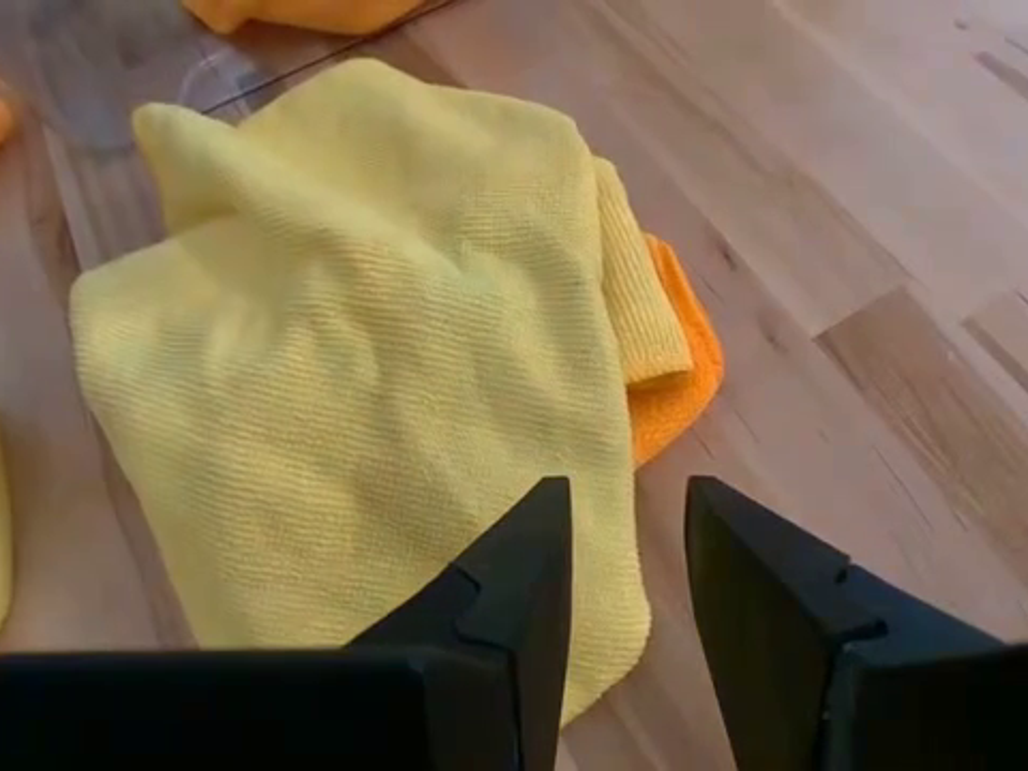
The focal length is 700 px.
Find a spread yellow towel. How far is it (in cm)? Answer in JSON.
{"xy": [367, 367], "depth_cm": 18.3}
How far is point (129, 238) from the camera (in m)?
0.28
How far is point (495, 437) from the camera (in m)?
0.18
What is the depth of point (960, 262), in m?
0.24
